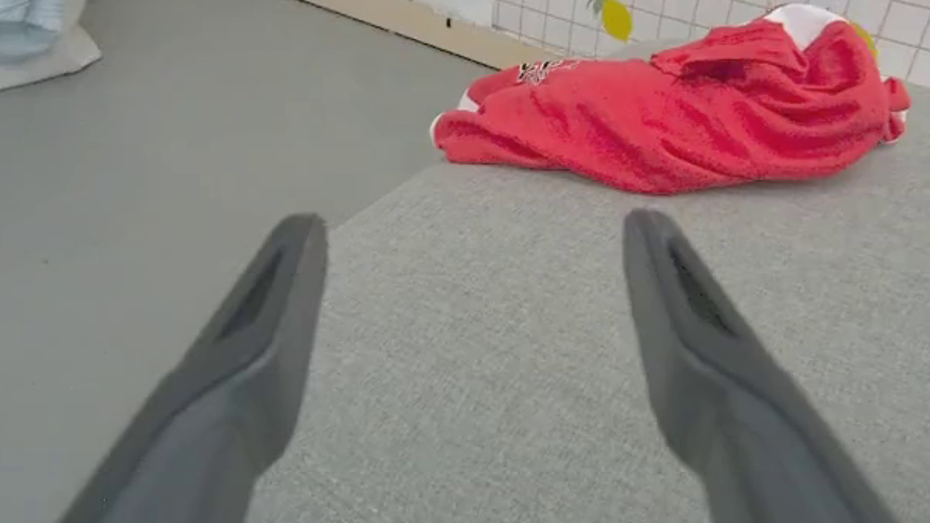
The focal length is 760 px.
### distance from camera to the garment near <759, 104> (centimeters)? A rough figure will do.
around 39 centimeters

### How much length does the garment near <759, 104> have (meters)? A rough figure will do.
around 0.21 meters

